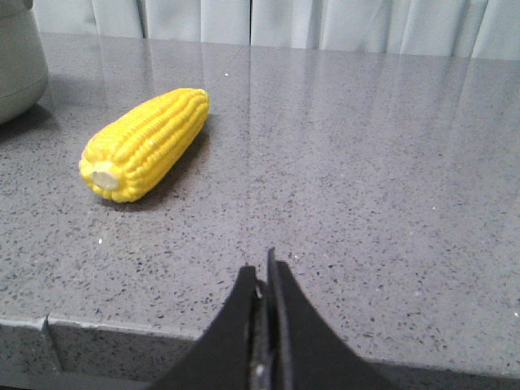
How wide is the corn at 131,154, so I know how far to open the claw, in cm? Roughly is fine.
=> approx. 5 cm
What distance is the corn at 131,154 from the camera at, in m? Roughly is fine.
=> approx. 0.25 m
